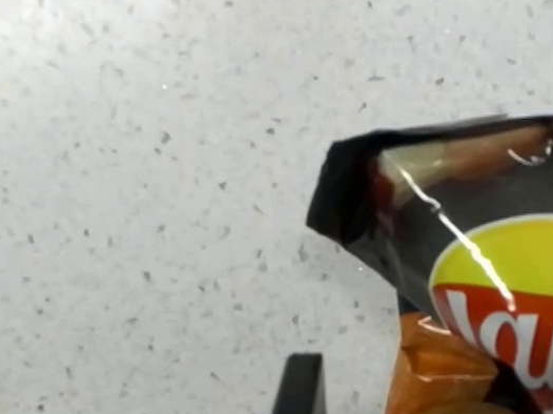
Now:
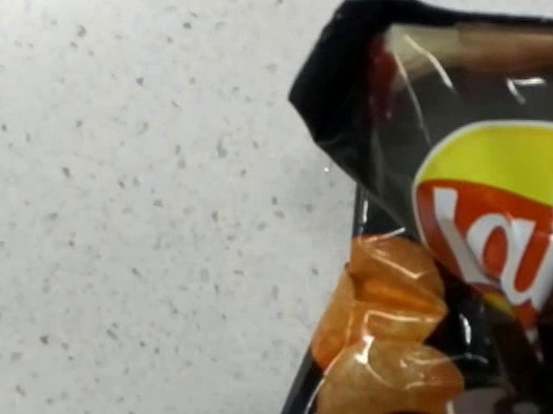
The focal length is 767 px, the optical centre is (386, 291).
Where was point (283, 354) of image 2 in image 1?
out of view
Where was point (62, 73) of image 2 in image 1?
[146, 178]
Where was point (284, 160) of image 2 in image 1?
hidden
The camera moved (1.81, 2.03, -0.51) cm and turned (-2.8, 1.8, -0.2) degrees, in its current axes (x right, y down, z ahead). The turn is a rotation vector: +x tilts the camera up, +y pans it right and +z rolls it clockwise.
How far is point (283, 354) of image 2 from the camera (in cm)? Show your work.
Same point in image 1: out of view, so can't triangulate
Depth by eye ≈ 24.5 cm
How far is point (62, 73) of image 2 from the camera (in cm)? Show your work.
Same point in image 1: (146, 178)
Lens distortion: small
With the camera's turn undone = (146, 178) rotated by (2.8, -1.8, 0.2) degrees = (118, 137)
Disparity in y = 137 − 73 = 64 px
Pixels from centre = 137 − 291 = -154 px
Depth = (focal length × move down − pixels from centre × move ahead) / disparity = (767 × 2.03 − (-154) × (-0.51)) / 64 = (1557.01 − 78.54) / 64 = 1478.47 / 64 = 23.1 cm
